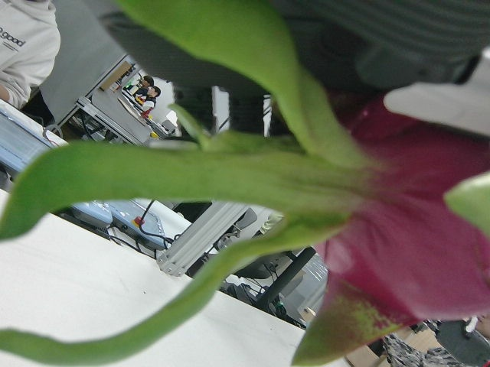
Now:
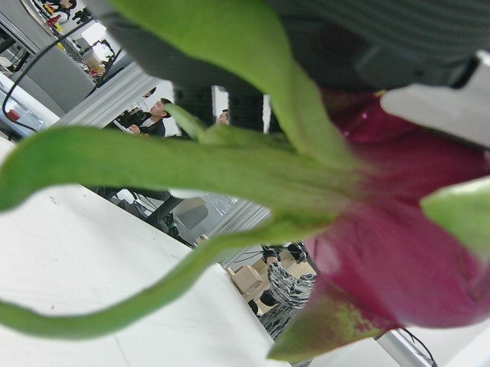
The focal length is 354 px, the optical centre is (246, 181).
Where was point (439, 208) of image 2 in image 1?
moved
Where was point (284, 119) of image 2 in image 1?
moved
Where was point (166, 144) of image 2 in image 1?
moved
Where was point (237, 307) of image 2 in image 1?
out of view
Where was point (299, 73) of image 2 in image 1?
moved
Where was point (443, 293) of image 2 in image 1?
moved
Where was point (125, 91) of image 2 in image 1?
hidden
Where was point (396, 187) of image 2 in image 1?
moved
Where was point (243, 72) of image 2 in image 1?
moved
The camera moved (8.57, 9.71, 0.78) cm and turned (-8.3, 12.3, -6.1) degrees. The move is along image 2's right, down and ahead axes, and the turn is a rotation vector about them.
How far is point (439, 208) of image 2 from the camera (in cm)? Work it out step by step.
Same point in image 1: it moved, so can't triangulate
Depth by eye: about 8.8 cm
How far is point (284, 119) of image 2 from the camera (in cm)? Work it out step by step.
Same point in image 1: it moved, so can't triangulate
Depth by eye: about 9.0 cm
